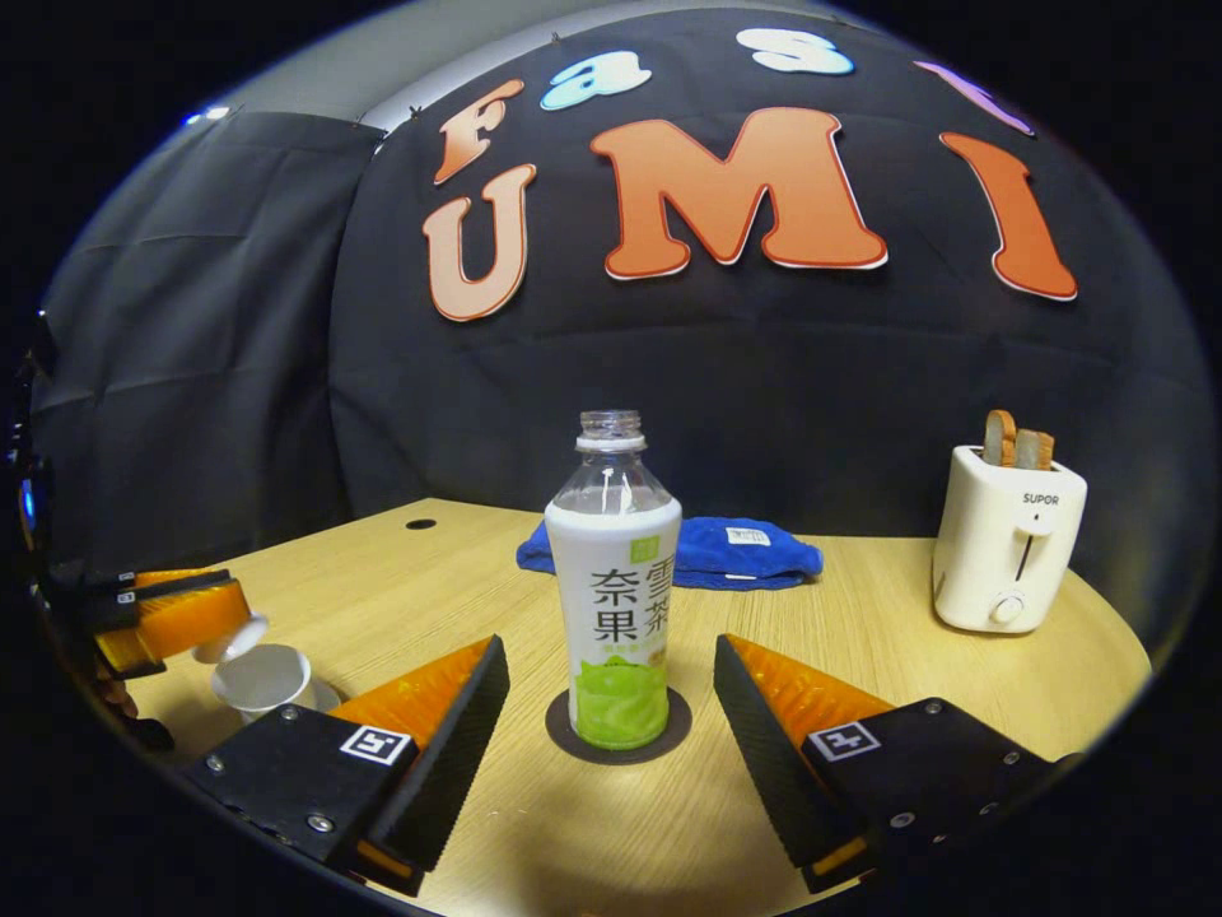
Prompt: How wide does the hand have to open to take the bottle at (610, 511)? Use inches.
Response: about 1.7 inches

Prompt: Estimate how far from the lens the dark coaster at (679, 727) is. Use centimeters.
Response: about 18.9 centimeters

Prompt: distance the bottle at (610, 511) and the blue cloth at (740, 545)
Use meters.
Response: about 0.290 meters

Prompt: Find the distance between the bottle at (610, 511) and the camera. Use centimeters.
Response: about 13.9 centimeters

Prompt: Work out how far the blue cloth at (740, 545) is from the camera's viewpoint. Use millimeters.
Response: about 386 millimeters

